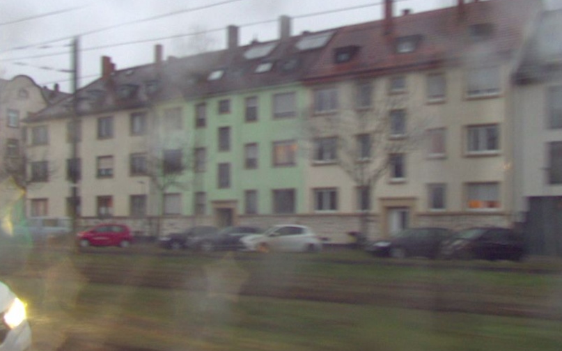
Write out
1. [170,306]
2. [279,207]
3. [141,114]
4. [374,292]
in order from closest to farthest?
1. [170,306]
2. [374,292]
3. [279,207]
4. [141,114]

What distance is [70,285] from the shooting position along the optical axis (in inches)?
524

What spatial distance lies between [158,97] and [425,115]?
2149cm

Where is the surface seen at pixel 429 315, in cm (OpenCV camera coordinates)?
(188, 174, 891)

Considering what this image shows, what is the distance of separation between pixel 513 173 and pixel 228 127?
1977cm

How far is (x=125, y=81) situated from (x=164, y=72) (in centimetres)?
412

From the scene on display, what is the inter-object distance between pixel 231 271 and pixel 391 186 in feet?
82.8

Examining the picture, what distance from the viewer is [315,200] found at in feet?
146

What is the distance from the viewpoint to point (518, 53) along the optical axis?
1523 inches

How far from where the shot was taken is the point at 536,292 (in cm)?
1261

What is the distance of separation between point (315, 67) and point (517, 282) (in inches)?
1279

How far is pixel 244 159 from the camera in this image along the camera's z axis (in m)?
47.7

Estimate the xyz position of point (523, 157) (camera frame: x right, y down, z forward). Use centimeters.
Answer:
(1278, -93, 3745)

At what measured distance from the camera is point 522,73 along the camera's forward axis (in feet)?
123

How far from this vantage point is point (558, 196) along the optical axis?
36.5m

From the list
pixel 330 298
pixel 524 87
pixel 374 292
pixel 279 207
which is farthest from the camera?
pixel 279 207

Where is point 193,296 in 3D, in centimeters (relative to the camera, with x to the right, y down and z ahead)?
(-136, 182, 1066)

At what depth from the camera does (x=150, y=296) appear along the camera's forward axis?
10.7 metres

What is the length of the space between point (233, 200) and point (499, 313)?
3890 centimetres

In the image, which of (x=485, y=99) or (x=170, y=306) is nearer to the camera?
(x=170, y=306)

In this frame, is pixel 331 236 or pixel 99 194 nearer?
pixel 331 236

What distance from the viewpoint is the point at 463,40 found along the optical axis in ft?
21.6
